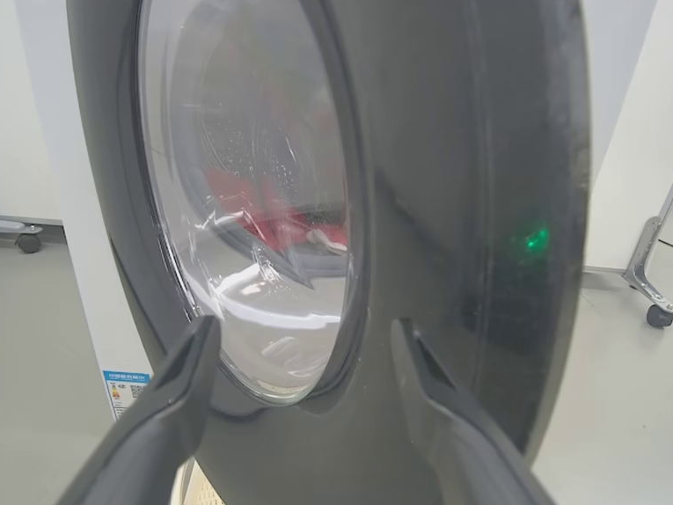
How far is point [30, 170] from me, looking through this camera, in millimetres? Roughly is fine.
1077 millimetres.
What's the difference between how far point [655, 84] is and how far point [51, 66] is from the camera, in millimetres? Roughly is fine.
557 millimetres.
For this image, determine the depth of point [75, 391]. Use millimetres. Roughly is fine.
697 millimetres or so.
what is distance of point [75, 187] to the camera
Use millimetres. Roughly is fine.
That's 448 millimetres.
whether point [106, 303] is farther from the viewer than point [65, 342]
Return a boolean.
False
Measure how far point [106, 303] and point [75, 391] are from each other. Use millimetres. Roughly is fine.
I'd say 309 millimetres.
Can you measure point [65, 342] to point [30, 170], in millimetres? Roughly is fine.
542 millimetres or so.
